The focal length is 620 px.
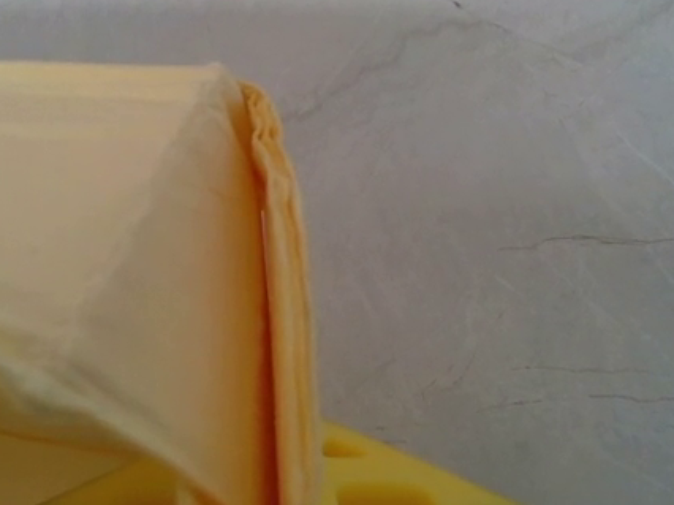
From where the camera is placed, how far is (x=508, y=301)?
13.5 centimetres

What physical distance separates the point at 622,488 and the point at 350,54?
0.366 feet

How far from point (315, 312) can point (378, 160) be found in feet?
0.128

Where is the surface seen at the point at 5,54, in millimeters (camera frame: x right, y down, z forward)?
(-103, -62, 180)

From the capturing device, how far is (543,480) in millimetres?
125

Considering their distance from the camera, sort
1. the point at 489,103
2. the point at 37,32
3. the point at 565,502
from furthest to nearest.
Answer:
1. the point at 37,32
2. the point at 489,103
3. the point at 565,502

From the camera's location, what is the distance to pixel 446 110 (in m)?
0.150

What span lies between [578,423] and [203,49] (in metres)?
0.128

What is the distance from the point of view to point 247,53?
0.164 metres

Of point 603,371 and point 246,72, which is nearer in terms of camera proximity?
point 603,371

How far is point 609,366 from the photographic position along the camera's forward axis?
0.129m

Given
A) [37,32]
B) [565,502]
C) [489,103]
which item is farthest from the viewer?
[37,32]

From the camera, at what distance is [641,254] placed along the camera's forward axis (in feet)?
0.439

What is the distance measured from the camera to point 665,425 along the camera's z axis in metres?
0.125

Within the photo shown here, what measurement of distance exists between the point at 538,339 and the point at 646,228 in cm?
3.2

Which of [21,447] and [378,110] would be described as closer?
[21,447]

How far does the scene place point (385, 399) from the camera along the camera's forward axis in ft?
0.439

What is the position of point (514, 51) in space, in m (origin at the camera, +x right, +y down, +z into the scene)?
(0.042, -0.048, 0.151)

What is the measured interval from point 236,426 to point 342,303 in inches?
2.46

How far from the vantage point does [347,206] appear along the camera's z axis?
14.7 centimetres

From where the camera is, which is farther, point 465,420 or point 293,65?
point 293,65

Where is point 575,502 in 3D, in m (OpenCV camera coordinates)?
(0.044, 0.046, 0.123)

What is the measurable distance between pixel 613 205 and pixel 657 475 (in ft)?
0.173
